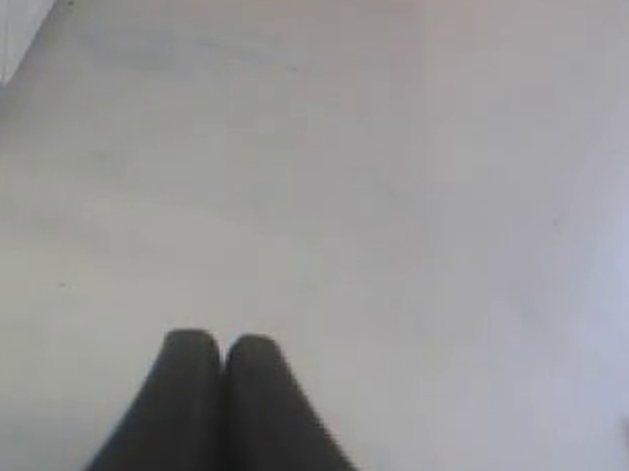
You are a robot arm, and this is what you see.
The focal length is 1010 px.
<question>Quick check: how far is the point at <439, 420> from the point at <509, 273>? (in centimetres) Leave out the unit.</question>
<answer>9</answer>
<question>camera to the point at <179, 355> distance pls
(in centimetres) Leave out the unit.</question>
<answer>11</answer>
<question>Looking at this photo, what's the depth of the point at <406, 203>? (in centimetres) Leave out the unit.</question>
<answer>43</answer>
